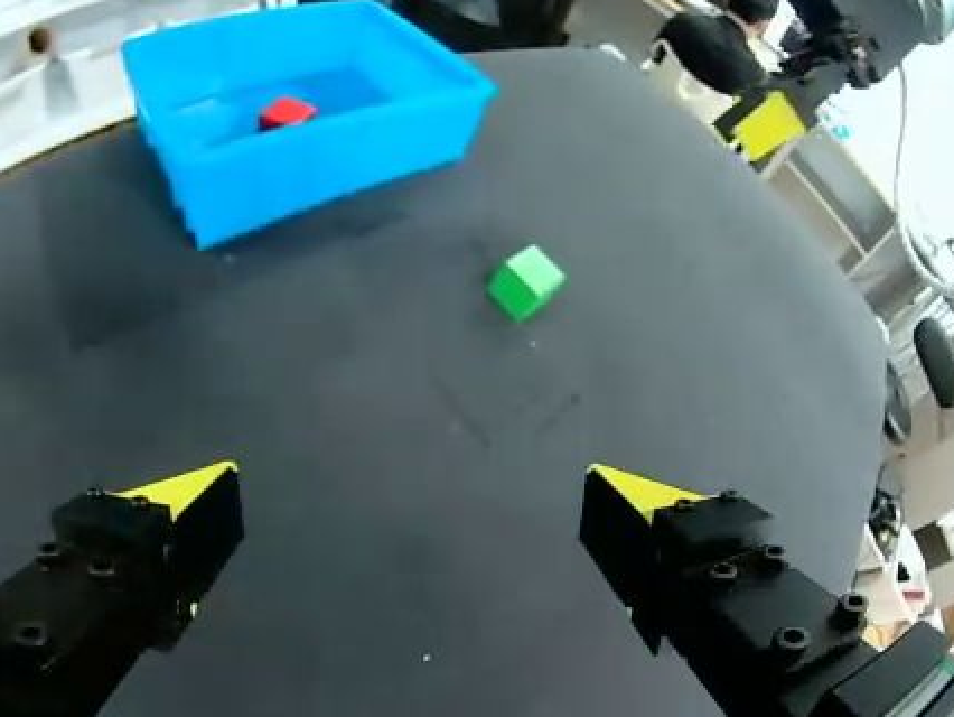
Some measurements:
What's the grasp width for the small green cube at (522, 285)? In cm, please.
about 4.3 cm
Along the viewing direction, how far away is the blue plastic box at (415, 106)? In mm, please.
about 277 mm
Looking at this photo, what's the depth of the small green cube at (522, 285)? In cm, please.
about 27.2 cm
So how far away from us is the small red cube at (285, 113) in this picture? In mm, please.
about 301 mm
